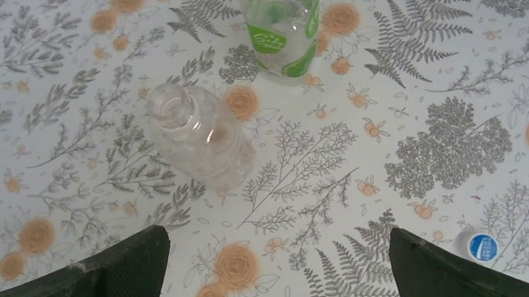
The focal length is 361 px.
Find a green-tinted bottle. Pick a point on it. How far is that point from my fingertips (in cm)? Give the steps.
Where the fingertips would meet: at (277, 234), depth ≈ 14.9 cm
Green-tinted bottle: at (283, 18), depth ≈ 28.4 cm
Ahead = object depth − fingertip depth = 28.4 − 14.9 = 13.5 cm
Right of the fingertips ≈ 0.6 cm
Down from the fingertips ≈ -15.4 cm
Total distance = √(ahead² + right² + down²) = √(13.5² + 0.6² + (-15.4)²) = 20.5 cm
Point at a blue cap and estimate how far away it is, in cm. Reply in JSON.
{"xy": [480, 247], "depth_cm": 33.0}
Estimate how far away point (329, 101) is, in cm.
38.2
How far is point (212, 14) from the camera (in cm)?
41.2
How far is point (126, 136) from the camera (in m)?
0.40
